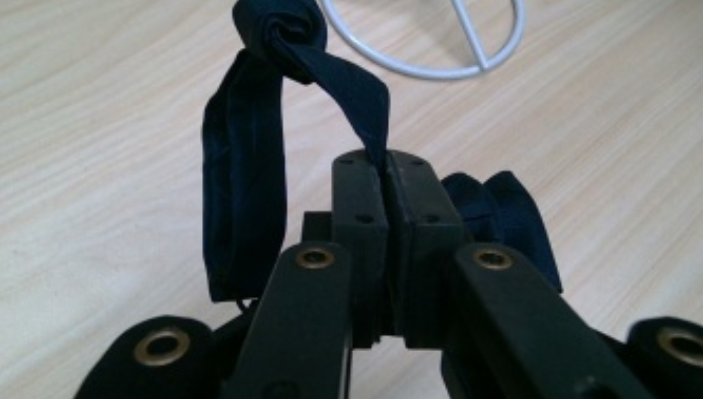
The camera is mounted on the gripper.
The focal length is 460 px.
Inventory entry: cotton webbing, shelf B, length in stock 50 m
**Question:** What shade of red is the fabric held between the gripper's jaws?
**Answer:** It's dark navy, not red

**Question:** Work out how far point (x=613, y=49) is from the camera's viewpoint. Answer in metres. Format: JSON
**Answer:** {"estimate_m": 0.311}

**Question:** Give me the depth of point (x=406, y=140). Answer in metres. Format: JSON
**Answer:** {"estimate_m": 0.256}

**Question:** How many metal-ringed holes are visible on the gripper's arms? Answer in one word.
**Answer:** Four

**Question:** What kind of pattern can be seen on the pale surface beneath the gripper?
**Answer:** Wood grain

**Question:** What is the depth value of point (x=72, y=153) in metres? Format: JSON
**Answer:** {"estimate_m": 0.222}

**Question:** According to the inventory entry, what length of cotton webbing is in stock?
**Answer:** 50 m

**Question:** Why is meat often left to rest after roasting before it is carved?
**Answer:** Resting helps the meat keep its juices when it is cut.

